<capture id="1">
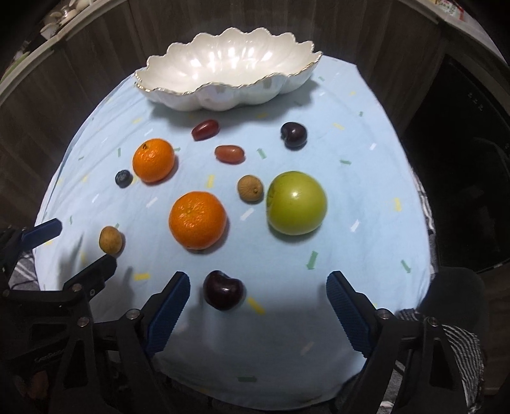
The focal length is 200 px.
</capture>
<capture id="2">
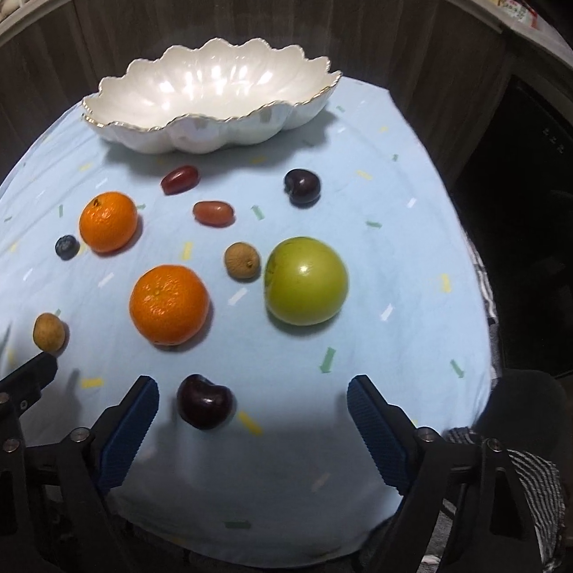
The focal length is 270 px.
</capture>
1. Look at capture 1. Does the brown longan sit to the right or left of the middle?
left
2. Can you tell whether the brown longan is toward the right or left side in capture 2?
left
